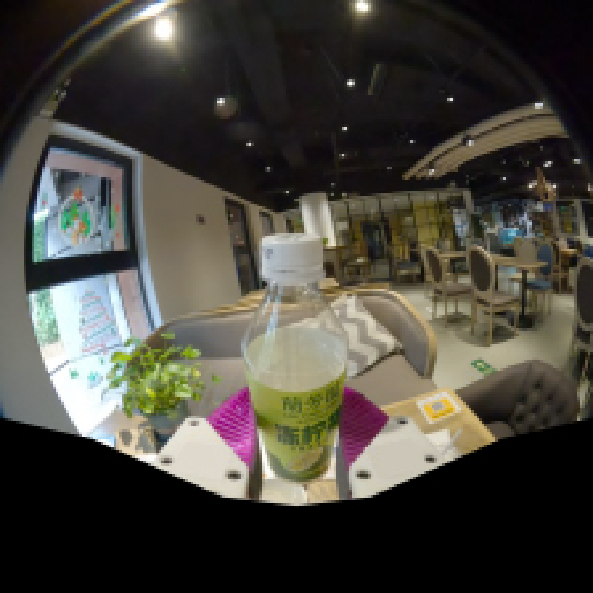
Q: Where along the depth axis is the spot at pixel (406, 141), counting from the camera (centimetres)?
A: Close to 320.7 centimetres.
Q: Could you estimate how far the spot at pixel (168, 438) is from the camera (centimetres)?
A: The spot at pixel (168, 438) sits about 45.5 centimetres away.
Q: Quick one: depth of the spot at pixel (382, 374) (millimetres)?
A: Depth: 1009 millimetres.
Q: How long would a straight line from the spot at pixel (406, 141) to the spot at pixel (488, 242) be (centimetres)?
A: Looks like 325.0 centimetres.
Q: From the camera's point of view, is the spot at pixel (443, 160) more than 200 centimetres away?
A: yes
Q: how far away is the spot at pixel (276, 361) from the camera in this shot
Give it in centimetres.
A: Maybe 9.2 centimetres.
